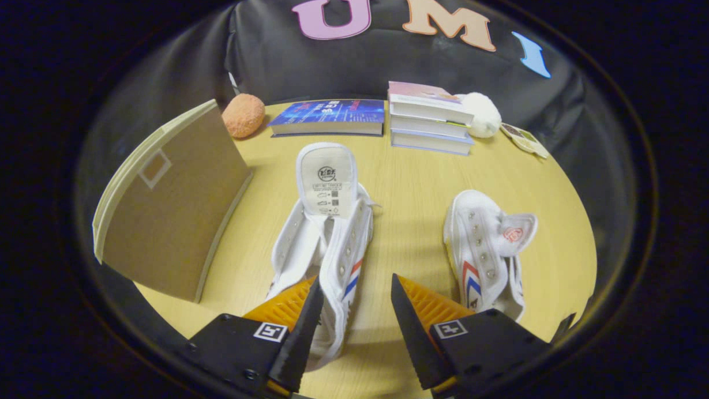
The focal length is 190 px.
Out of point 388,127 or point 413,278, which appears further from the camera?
point 388,127

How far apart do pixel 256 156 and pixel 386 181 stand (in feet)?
0.868

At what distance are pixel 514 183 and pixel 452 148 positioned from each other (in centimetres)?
15.4

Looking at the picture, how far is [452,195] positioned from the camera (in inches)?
10.15

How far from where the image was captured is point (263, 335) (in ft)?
0.177

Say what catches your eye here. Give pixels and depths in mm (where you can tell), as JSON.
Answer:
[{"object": "bare wooden table", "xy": [413, 189], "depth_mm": 268}, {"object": "storage box", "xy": [171, 207]}, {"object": "books", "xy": [432, 113], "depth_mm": 293}, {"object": "blue book", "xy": [333, 116], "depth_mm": 376}]

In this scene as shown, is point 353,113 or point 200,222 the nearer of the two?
point 200,222

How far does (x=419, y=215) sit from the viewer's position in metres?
0.237

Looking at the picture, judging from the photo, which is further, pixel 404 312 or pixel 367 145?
pixel 367 145

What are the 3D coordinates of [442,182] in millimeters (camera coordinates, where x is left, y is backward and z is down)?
(-139, -277, -32)

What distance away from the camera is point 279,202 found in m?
0.258

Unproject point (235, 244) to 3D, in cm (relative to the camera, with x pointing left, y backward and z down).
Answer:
(15.9, -20.8, 6.5)

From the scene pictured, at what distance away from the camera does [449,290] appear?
0.164 meters

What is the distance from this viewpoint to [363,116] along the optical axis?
365 mm

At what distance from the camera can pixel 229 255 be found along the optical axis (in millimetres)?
196

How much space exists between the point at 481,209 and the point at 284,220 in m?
0.234

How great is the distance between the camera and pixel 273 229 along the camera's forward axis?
0.226 m

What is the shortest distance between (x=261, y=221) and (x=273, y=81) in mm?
724
